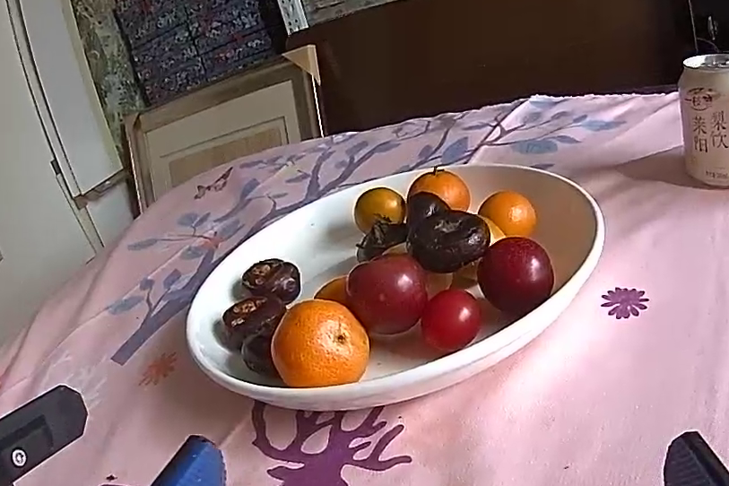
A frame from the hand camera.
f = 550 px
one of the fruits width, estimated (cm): 4.0
